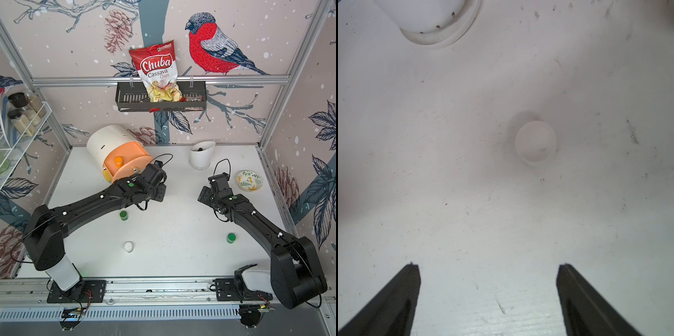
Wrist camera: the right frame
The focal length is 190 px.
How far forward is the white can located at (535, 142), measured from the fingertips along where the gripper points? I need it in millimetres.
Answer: Depth-wise, along the approach, the white can located at (535, 142) lies in front of the fingers by 85 millimetres.
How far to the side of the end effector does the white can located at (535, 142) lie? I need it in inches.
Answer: Measured left/right from the fingertips, the white can located at (535, 142) sits 1.5 inches right.
